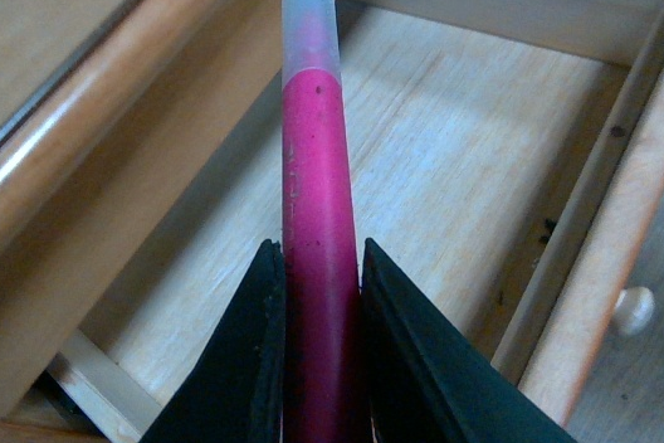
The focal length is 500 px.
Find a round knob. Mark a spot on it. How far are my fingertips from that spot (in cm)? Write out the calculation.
Where the fingertips would meet: pixel (315, 255), depth ≈ 10.2 cm
Round knob: pixel (635, 305), depth ≈ 21.9 cm
Forward = object depth − fingertip depth = 21.9 − 10.2 = 11.7 cm
Right of the fingertips ≈ 15.4 cm
Down from the fingertips ≈ 4.4 cm
Total distance = √(forward² + right² + down²) = √(11.7² + 15.4² + 4.4²) = 19.8 cm
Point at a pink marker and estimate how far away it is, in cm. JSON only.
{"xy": [325, 412], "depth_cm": 7.8}
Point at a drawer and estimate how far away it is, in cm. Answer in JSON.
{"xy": [507, 93], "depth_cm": 33.7}
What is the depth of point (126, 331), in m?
0.310
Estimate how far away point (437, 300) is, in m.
0.281
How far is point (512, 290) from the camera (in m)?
0.271
